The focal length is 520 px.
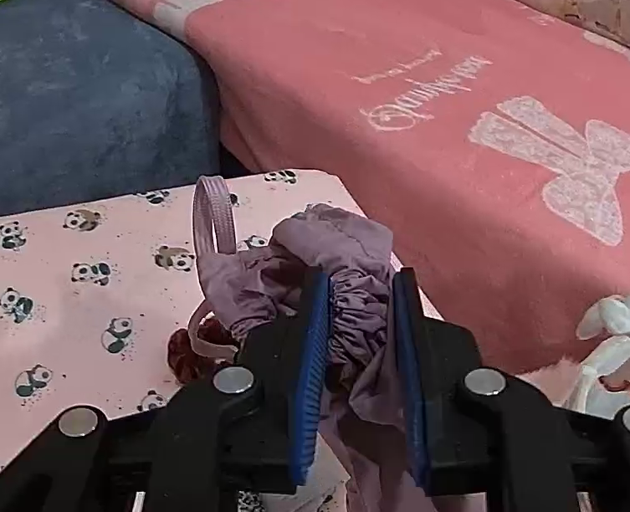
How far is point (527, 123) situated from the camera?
0.597m

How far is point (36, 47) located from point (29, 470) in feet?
2.517

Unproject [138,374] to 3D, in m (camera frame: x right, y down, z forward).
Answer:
(-0.129, 0.091, 0.359)

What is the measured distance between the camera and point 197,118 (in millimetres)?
747

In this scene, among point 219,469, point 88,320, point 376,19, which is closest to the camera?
point 219,469

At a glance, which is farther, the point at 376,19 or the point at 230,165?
the point at 230,165

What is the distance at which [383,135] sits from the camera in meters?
0.545

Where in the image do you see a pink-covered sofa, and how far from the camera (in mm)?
(479, 73), 669 mm

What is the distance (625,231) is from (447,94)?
281 millimetres

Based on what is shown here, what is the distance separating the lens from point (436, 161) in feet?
1.716

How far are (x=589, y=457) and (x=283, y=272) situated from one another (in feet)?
0.293

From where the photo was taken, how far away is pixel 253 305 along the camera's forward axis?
0.447ft

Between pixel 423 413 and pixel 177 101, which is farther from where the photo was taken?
pixel 177 101

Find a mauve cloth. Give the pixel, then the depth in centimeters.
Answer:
(354,332), 11.9 centimeters

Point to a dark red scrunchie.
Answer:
(195, 349)

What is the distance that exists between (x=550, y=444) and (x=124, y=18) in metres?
0.849

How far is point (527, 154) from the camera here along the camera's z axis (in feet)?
1.793

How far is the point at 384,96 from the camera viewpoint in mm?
581

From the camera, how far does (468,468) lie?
0.070 meters

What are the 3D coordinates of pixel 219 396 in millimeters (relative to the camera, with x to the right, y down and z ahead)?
(-16, 24, 82)
